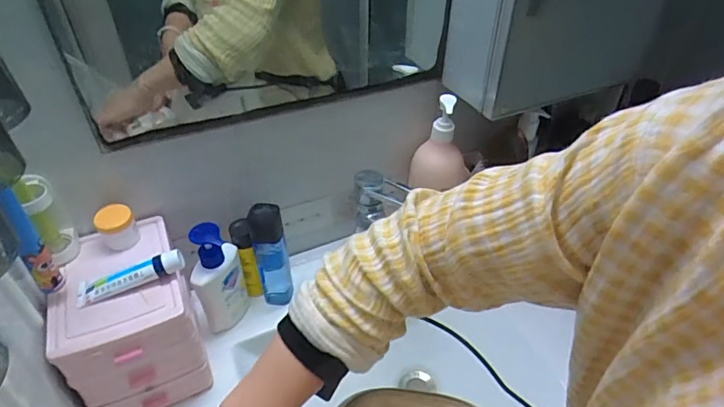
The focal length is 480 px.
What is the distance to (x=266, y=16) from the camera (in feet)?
2.516

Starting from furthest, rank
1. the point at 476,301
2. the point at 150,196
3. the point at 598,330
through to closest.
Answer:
1. the point at 150,196
2. the point at 476,301
3. the point at 598,330

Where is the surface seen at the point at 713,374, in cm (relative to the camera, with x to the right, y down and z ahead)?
(17.6, 8.6, 23.9)

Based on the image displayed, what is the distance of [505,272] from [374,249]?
0.099 metres

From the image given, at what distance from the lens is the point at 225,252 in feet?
2.080

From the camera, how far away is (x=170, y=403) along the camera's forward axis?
1.879 feet

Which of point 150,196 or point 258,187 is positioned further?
point 258,187

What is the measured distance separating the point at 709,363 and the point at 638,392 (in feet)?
0.183

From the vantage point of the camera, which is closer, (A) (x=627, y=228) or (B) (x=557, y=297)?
(A) (x=627, y=228)

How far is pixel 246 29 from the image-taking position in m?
0.780

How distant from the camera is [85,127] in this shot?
508 millimetres

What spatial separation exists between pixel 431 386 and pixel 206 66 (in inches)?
24.50

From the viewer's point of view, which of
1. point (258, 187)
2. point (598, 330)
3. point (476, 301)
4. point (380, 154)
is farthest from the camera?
point (380, 154)

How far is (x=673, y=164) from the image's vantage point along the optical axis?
22.7 centimetres

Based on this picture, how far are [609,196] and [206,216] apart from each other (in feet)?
1.707

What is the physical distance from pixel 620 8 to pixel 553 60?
101 mm

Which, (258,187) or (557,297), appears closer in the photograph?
(557,297)

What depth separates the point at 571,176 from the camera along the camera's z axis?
0.276 metres

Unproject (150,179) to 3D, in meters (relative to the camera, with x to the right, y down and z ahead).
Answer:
(-0.257, -0.029, 0.577)

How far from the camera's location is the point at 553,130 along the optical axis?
2.501ft

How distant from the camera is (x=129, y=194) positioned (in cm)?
57.8

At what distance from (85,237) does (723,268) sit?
24.34 inches

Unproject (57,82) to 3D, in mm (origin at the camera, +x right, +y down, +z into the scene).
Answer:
(-302, -120, 471)
